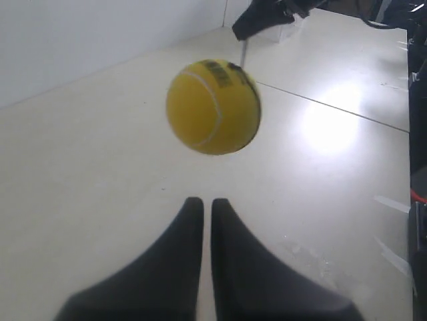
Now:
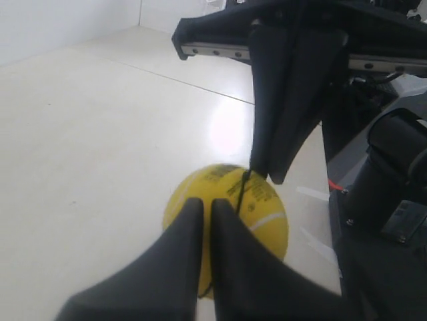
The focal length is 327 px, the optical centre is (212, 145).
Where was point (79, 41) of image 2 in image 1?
[169, 43]
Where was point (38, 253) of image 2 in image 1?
[134, 230]
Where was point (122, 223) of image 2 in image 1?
hidden
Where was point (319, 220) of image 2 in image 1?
[396, 231]
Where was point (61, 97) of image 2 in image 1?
[153, 96]
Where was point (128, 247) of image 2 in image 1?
hidden
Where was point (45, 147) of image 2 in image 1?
[141, 140]
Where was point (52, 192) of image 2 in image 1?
[146, 180]
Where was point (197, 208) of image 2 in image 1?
on the gripper
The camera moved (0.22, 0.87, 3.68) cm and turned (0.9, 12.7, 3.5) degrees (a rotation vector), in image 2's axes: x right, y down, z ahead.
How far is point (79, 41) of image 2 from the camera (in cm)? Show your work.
In image 1: (169, 43)
Lens distortion: small
Without the rotation = (169, 43) rotated by (-0.9, -12.7, -3.5) degrees = (86, 48)
Disparity in x = 86 - 79 = 7 px, too small to triangulate
Estimated depth ≈ 93.4 cm
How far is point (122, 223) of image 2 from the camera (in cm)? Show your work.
In image 1: hidden, so can't triangulate
Estimated depth ≈ 41.7 cm
